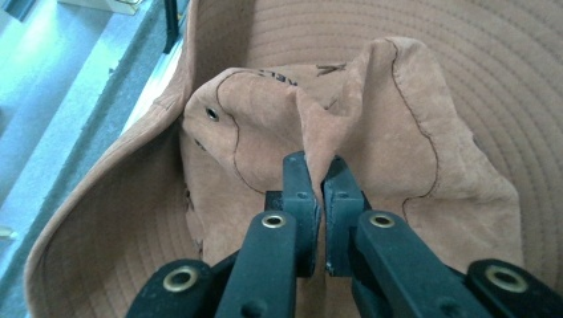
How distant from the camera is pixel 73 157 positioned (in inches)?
50.03

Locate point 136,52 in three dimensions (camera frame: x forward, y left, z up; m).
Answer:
(1.367, 0.695, 0.512)

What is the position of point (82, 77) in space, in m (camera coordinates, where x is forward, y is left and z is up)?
(1.373, 0.954, 0.394)

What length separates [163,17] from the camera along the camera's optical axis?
138.2cm

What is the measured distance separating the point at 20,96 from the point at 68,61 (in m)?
0.295

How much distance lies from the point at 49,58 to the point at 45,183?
2.204ft

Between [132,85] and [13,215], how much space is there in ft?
2.458

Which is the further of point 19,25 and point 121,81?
point 121,81

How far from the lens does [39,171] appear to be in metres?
1.272

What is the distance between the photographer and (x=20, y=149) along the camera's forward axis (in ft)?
4.366

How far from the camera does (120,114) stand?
4.230ft

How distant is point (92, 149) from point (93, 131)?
0.274ft

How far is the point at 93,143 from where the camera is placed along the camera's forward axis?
1272mm

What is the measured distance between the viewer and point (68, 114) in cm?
132.9

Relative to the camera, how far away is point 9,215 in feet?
4.058

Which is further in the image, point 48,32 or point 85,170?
point 48,32

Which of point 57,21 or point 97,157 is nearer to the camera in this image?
point 97,157
